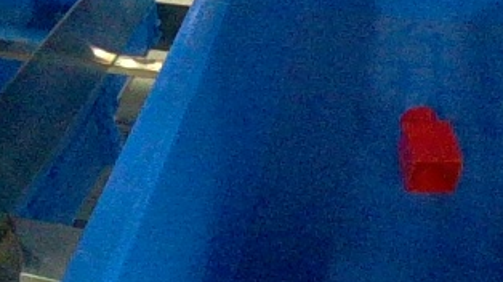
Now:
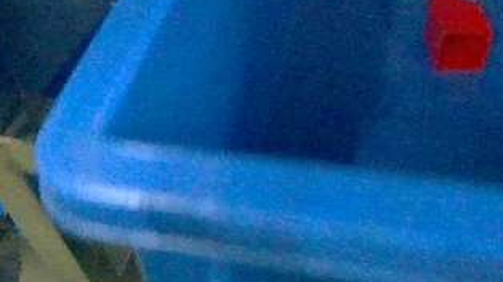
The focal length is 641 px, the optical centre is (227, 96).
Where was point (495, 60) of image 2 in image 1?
[469, 178]
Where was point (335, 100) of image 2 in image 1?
[308, 224]
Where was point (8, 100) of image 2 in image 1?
out of view
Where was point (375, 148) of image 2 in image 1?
[346, 281]
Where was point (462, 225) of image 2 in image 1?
out of view
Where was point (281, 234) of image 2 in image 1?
out of view
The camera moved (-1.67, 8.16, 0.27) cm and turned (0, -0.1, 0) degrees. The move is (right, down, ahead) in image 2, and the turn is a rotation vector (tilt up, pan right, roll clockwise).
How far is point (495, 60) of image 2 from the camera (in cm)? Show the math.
In image 1: (469, 178)
Lens distortion: small
With the camera's turn undone = (469, 178) rotated by (0, 0.1, 0) degrees = (470, 178)
Disparity in y = 178 - 60 = 118 px
Pixels from centre = 178 - 96 = 82 px
Depth = (focal length · move down - pixels from centre · move ahead) / disparity = (641 · 8.16 - 82 · 0.27) / 118 = (5230.56 - 22.14) / 118 = 5208.42 / 118 = 44.1 cm
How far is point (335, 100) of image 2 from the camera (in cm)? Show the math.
In image 1: (308, 224)
Lens distortion: small
With the camera's turn undone = (308, 224) rotated by (0, 0.1, 0) degrees = (309, 224)
Disparity in y = 224 - 100 = 124 px
Pixels from centre = 224 - 96 = 128 px
Depth = (focal length · move down - pixels from centre · move ahead) / disparity = (641 · 8.16 - 128 · 0.27) / 124 = (5230.56 - 34.56) / 124 = 5196 / 124 = 41.9 cm
